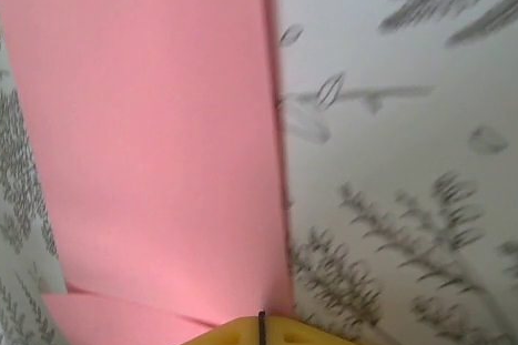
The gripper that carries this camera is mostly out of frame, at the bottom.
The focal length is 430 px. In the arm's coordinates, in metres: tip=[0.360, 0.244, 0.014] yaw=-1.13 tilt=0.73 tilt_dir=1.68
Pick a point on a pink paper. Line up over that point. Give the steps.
Pink paper: pixel (136, 39)
Where the gripper would land: (269, 332)
Gap right in the picture ≈ -0.037 m
Gap up in the picture ≈ 0.064 m
Picture right, in the arm's axes = (cos(yaw), sin(yaw)) = (cos(-1.13), sin(-1.13)) = (0.427, -0.904)
Picture up, in the arm's axes = (-sin(yaw), cos(yaw)) = (0.904, 0.427)
Move = gap right × picture right + gap up × picture up = -0.037 × (0.427, -0.904) + 0.064 × (0.904, 0.427) = (0.042, 0.061) m
Goal = tip + move = (0.360, 0.244) + (0.042, 0.061) = (0.402, 0.305) m
Distance to move = √(0.042² + 0.061²) = 0.074 m
Already lined up (within 0.02 m)? 0.074 ≥ 0.02, so no
